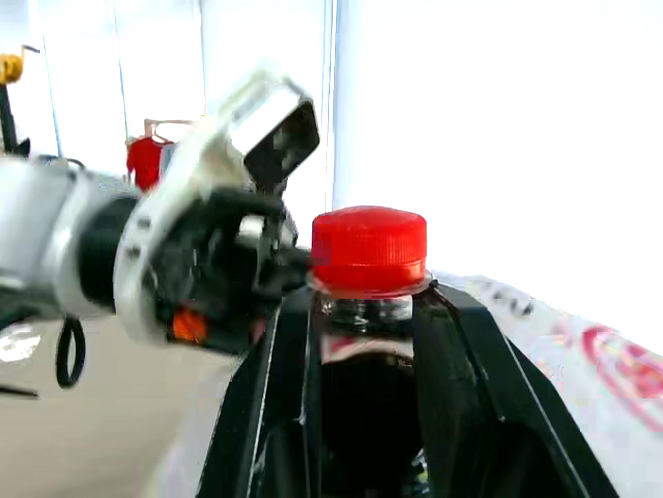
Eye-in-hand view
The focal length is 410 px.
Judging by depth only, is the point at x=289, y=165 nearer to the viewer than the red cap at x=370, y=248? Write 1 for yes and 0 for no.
0
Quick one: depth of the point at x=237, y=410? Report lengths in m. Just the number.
0.061
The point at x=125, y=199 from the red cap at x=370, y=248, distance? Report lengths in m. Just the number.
0.135
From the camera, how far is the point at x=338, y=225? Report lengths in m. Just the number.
0.085
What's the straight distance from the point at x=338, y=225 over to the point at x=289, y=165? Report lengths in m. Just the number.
0.104
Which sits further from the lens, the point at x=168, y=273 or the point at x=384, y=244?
point at x=168, y=273
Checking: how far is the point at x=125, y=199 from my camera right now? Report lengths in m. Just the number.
0.176
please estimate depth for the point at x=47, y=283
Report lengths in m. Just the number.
0.164
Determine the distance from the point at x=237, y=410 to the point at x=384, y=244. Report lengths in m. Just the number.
0.041
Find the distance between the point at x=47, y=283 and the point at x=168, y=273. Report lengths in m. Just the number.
0.056
